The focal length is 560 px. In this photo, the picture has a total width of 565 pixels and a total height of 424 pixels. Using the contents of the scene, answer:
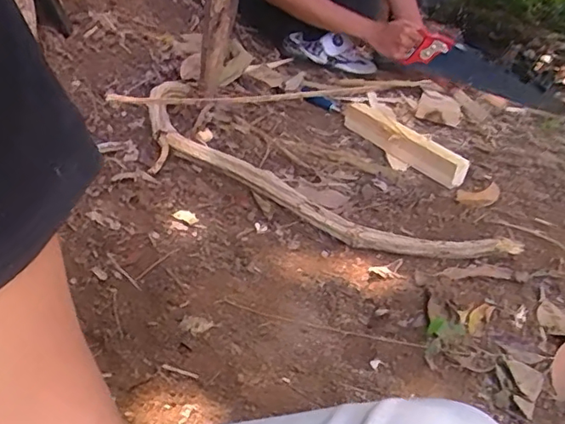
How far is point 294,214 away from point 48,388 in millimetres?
665

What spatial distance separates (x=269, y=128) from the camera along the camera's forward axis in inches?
42.25

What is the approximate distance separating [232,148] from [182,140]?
137 mm

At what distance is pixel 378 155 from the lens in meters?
1.08

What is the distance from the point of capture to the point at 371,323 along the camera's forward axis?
0.66 meters

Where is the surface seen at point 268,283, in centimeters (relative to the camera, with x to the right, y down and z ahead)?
(-1.8, 9.3, 72.4)

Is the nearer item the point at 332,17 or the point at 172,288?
the point at 172,288

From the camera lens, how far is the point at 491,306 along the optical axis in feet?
2.35

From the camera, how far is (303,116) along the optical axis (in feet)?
4.00

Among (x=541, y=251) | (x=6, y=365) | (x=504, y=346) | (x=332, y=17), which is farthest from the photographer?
(x=332, y=17)

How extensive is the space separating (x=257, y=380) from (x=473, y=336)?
0.27 meters

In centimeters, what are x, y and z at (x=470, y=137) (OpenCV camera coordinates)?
(42.5, -16.8, 126.0)

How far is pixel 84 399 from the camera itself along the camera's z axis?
0.653ft

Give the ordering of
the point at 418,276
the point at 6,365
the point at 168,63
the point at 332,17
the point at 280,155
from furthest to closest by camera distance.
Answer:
the point at 332,17
the point at 168,63
the point at 280,155
the point at 418,276
the point at 6,365

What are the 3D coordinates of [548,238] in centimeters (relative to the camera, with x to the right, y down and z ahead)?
(42.3, 4.3, 88.9)

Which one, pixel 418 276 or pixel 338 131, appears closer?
pixel 418 276

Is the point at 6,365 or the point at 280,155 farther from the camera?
the point at 280,155

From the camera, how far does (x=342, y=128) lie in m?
1.18

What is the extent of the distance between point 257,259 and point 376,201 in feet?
0.82

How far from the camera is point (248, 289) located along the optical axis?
2.302 ft

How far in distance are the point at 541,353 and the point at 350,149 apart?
0.53 m

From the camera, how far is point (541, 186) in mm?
1139

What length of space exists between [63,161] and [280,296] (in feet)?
1.71
